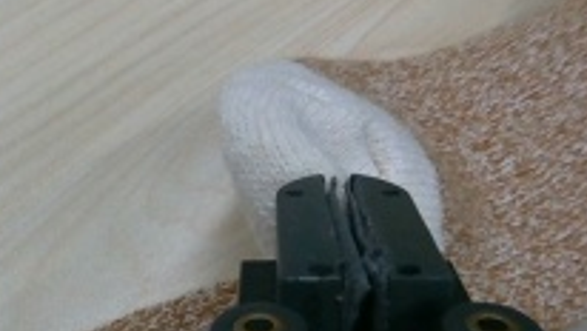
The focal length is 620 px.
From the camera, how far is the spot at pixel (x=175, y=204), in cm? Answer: 17.1
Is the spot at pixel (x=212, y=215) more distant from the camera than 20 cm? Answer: no
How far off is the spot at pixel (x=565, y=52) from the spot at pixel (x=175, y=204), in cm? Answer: 13.8
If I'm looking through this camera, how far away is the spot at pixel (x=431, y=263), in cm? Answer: 8.1
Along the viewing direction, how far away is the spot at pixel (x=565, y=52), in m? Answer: 0.208
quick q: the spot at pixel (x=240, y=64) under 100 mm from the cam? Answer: no
